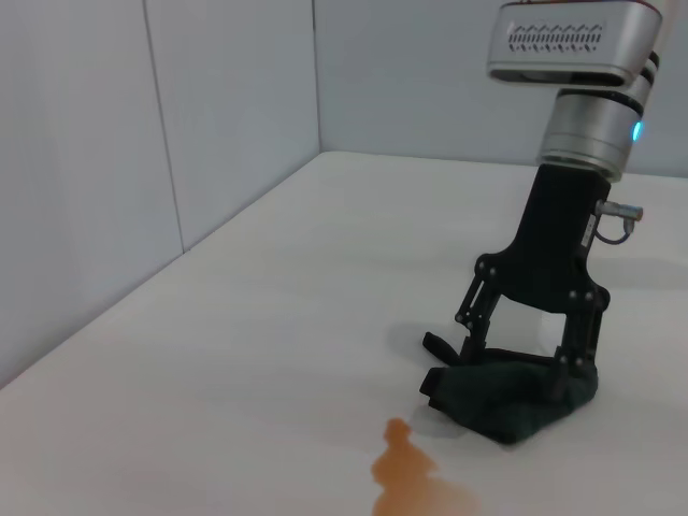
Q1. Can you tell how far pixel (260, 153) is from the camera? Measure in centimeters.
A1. 85.0

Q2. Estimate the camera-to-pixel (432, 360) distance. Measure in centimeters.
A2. 52.9

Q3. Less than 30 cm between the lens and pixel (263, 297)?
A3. no

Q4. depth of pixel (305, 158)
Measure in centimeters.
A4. 98.7

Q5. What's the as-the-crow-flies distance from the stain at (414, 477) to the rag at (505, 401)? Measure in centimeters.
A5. 8.4

